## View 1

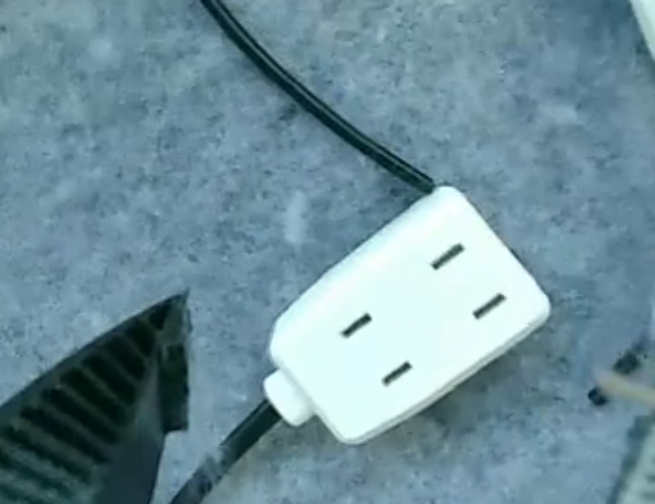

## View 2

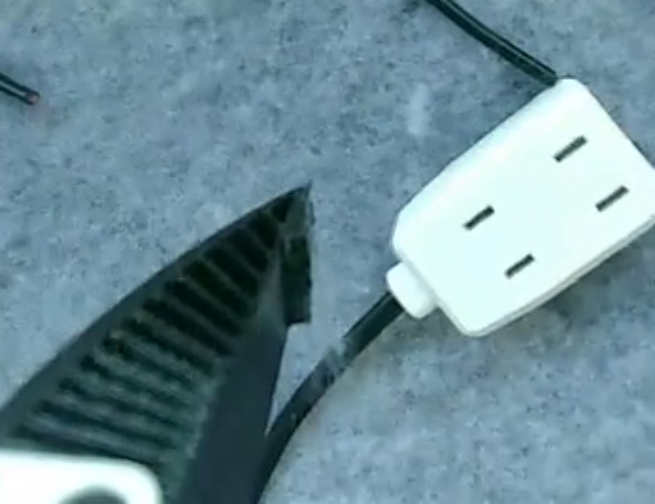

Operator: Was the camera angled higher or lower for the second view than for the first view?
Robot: Lower
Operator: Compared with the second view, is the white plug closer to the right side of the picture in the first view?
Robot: No
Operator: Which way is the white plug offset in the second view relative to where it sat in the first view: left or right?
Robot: Right
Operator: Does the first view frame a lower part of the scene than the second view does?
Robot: No
